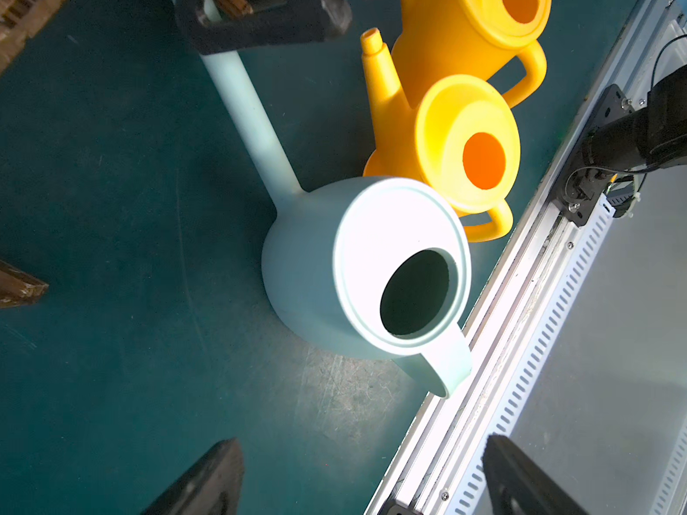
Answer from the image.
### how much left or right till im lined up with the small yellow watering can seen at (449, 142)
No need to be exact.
right by 6 centimeters

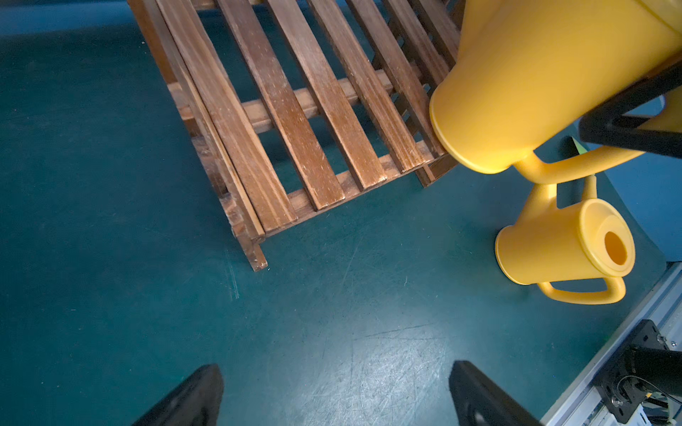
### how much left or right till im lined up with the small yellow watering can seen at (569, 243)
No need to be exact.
right by 30 centimeters

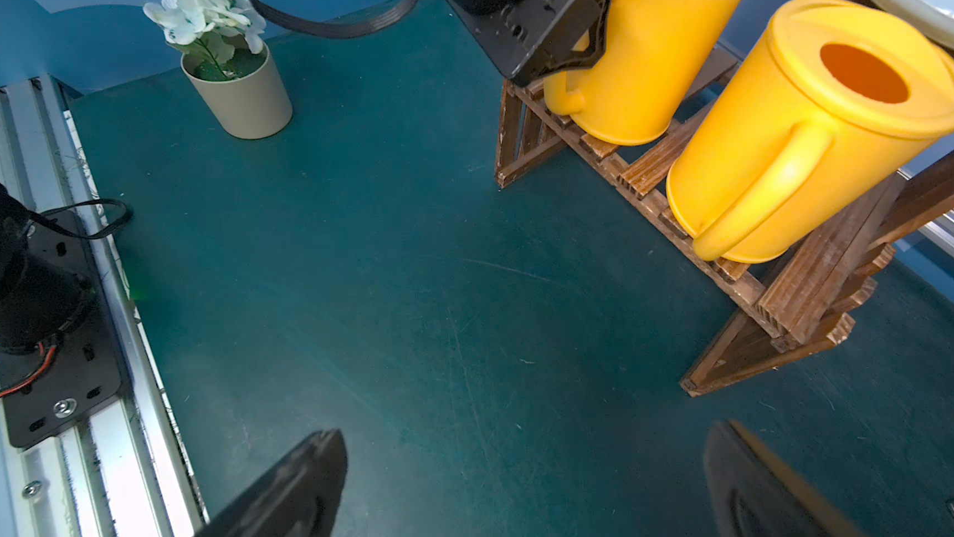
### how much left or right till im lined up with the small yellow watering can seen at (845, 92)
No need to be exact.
right by 15 centimeters

